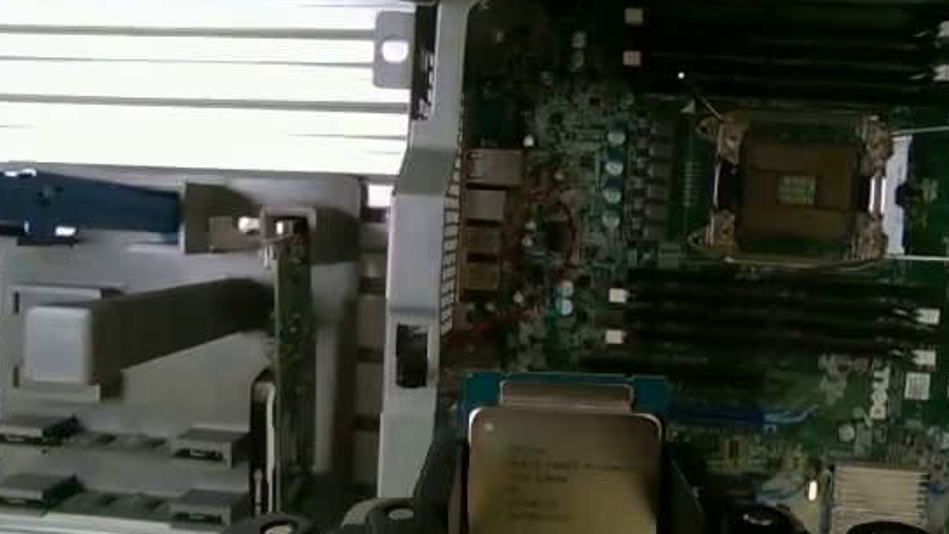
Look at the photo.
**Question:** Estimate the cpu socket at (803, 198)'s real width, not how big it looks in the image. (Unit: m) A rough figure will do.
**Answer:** 0.09

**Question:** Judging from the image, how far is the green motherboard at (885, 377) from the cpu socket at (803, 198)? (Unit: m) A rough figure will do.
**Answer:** 0.10

